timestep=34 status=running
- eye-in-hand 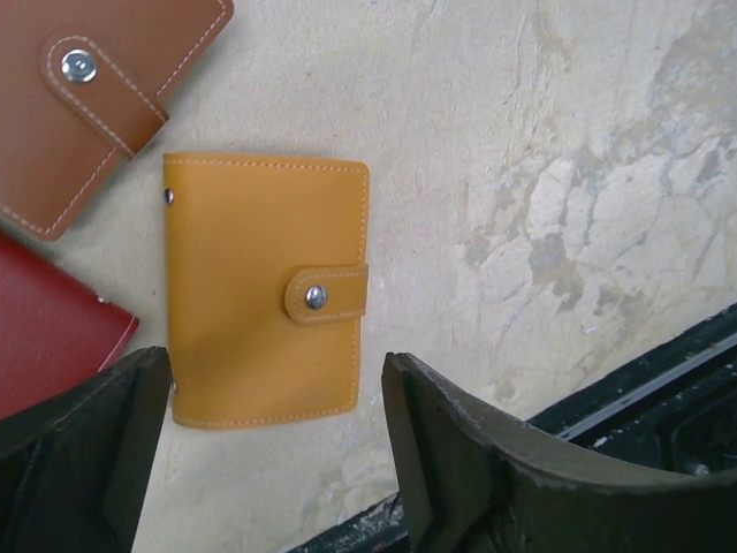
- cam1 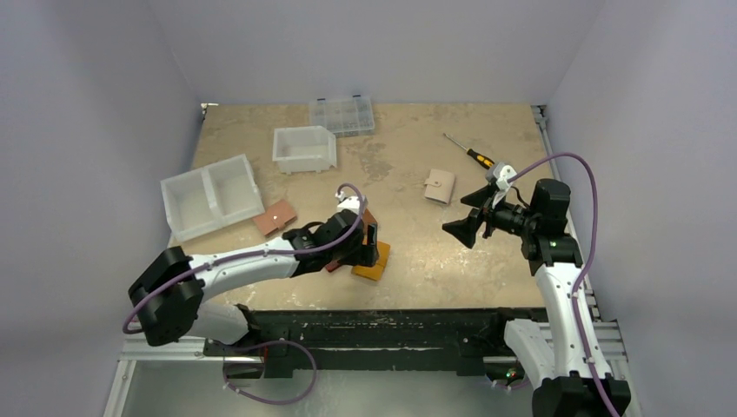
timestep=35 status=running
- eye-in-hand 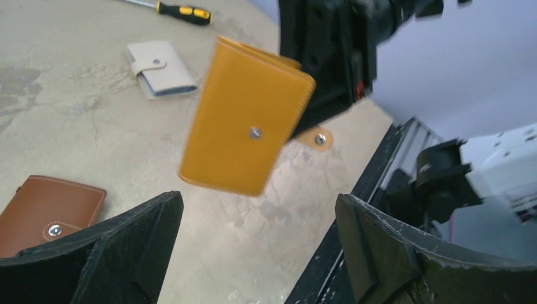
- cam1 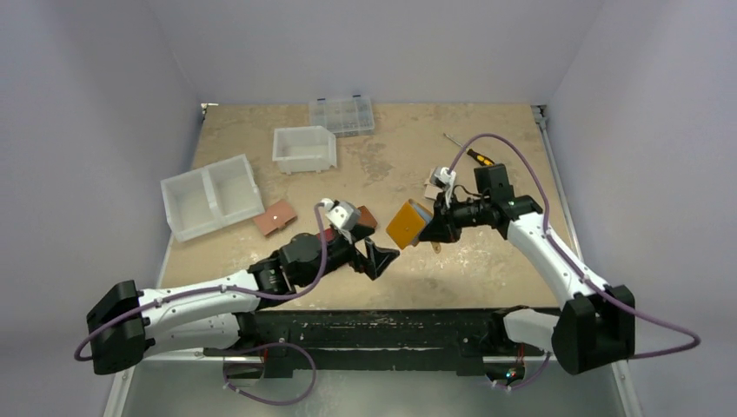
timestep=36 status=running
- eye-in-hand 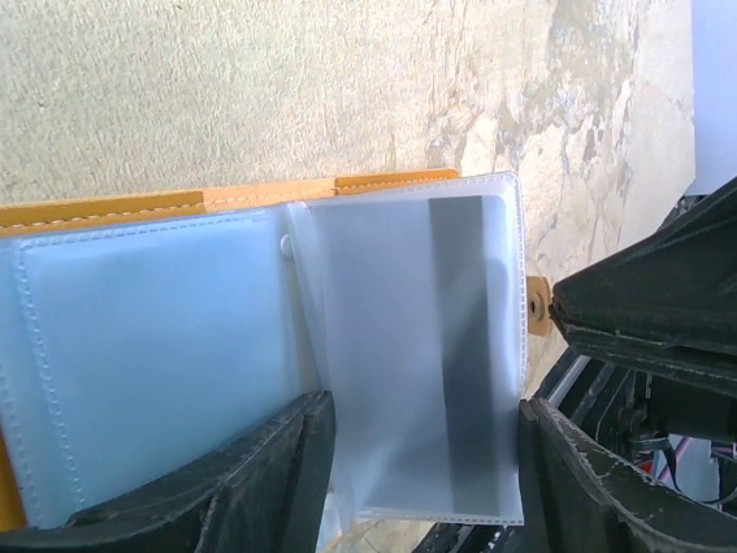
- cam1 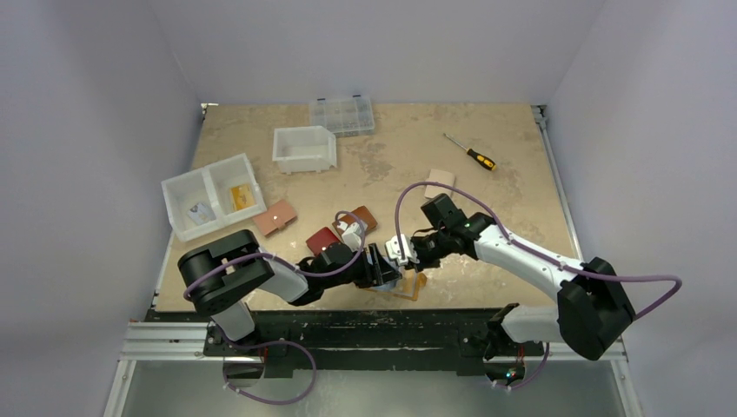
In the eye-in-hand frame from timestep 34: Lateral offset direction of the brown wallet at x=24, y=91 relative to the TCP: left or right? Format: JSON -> {"result": "left"}
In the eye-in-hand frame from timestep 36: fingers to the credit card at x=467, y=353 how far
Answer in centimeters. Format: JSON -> {"result_cm": 2.2}
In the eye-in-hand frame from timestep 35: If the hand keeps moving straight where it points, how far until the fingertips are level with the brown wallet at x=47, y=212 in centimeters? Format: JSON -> {"result_cm": 5.1}
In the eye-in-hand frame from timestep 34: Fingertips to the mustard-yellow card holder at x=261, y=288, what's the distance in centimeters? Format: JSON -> {"result_cm": 4.5}
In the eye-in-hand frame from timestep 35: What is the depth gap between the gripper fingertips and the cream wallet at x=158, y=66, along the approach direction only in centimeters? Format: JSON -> {"result_cm": 29.0}
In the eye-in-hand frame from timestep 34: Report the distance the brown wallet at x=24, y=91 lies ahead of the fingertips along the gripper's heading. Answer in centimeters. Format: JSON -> {"result_cm": 6.4}
